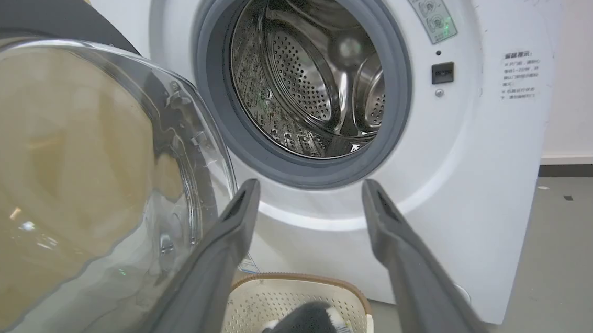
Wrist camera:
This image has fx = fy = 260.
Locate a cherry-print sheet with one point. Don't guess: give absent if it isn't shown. absent
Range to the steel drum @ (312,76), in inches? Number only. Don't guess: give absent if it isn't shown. 28.8
